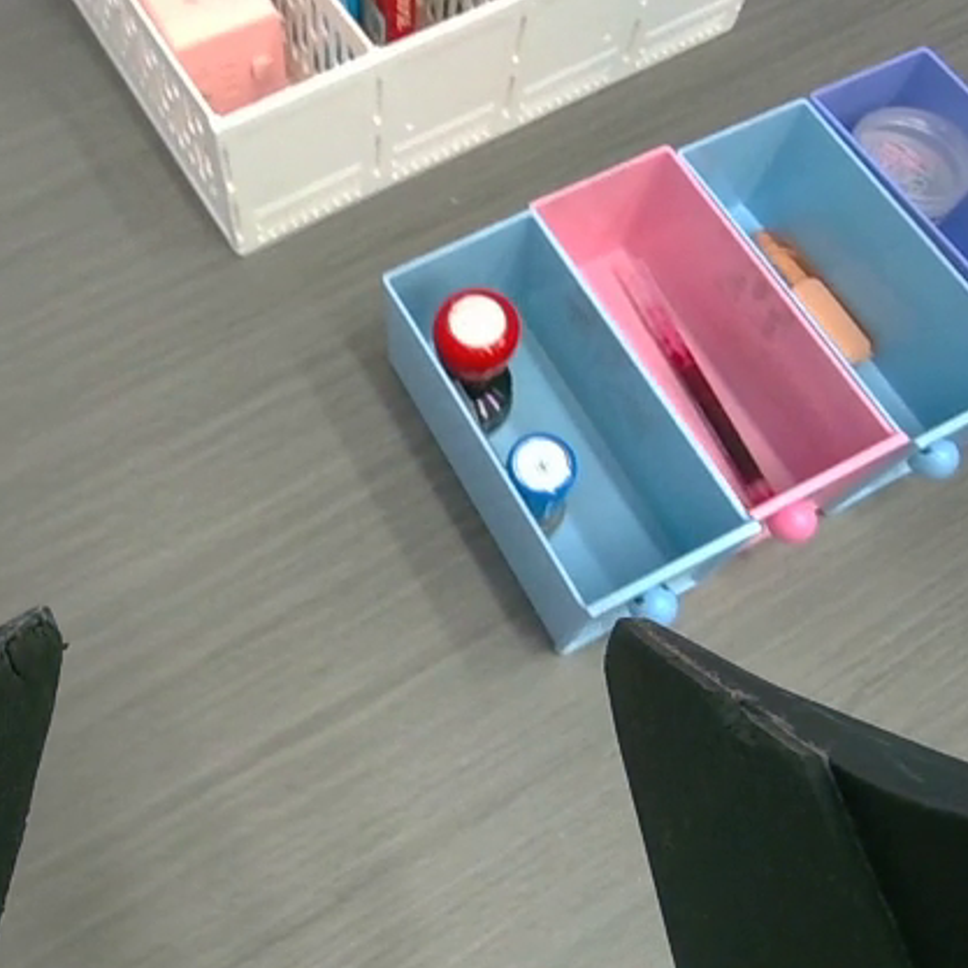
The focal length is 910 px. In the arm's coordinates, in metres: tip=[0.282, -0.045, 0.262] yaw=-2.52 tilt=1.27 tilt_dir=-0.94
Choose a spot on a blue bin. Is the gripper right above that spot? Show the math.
Blue bin: pixel (651, 521)
Where the gripper would land: (368, 794)
Gap right in the picture ≈ 0.128 m
Gap up in the picture ≈ 0.116 m
Picture right, in the arm's axes = (cos(yaw), sin(yaw)) = (cos(-2.52), sin(-2.52)) = (-0.813, -0.582)
Picture up, in the arm's axes = (-sin(yaw), cos(yaw)) = (0.582, -0.813)
Move = gap right × picture right + gap up × picture up = 0.128 × (-0.813, -0.582) + 0.116 × (0.582, -0.813) = (-0.037, -0.169) m
Target = tip + move = (0.282, -0.045) + (-0.037, -0.169) = (0.245, -0.214) m
Length of the move = √((-0.037)² + (-0.169)²) = 0.173 m
Lined up (within 0.02 m)? 0.173 ≥ 0.02, so no
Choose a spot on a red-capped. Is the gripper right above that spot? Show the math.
Red-capped: pixel (477, 328)
Where the gripper would land: (368, 794)
Gap right in the picture ≈ 0.046 m
Gap up in the picture ≈ 0.171 m
Picture right, in the arm's axes = (cos(yaw), sin(yaw)) = (cos(-2.52), sin(-2.52)) = (-0.813, -0.582)
Picture up, in the arm's axes = (-sin(yaw), cos(yaw)) = (0.582, -0.813)
Move = gap right × picture right + gap up × picture up = 0.046 × (-0.813, -0.582) + 0.171 × (0.582, -0.813) = (0.062, -0.166) m
Target = tip + move = (0.282, -0.045) + (0.062, -0.166) = (0.344, -0.211) m
Length of the move = √(0.062² + (-0.166)²) = 0.177 m
Lined up (within 0.02 m)? 0.177 ≥ 0.02, so no
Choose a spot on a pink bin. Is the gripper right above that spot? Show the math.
Pink bin: pixel (641, 219)
Where the gripper would land: (368, 794)
Gap right in the picture ≈ 0.135 m
Gap up in the picture ≈ 0.262 m
Picture right, in the arm's axes = (cos(yaw), sin(yaw)) = (cos(-2.52), sin(-2.52)) = (-0.813, -0.582)
Picture up, in the arm's axes = (-sin(yaw), cos(yaw)) = (0.582, -0.813)
Move = gap right × picture right + gap up × picture up = 0.135 × (-0.813, -0.582) + 0.262 × (0.582, -0.813) = (0.043, -0.292) m
Target = tip + move = (0.282, -0.045) + (0.043, -0.292) = (0.325, -0.337) m
Length of the move = √(0.043² + (-0.292)²) = 0.295 m
Lined up (within 0.02 m)? 0.295 ≥ 0.02, so no
